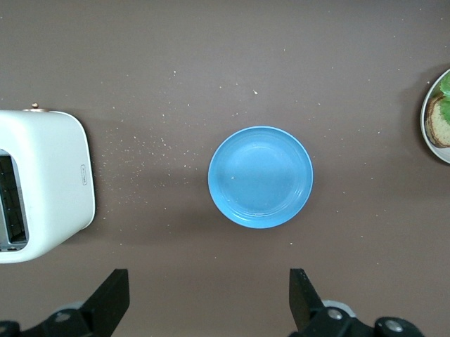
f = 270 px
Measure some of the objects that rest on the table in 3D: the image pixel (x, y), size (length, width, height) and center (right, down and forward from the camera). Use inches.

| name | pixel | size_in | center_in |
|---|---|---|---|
| blue plate | [259, 177] | [7.6, 7.6, 0.8] | [2.7, 0.7, 20.8] |

